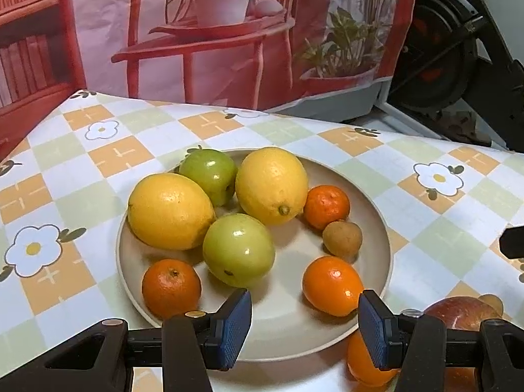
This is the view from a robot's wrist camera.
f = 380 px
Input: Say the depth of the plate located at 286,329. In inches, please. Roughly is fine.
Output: Approx. 9 in
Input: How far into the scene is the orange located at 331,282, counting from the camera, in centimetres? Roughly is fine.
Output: Approx. 23 cm
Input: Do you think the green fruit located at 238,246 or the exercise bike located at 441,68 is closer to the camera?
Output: The green fruit
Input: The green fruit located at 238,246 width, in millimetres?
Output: Approx. 45 mm
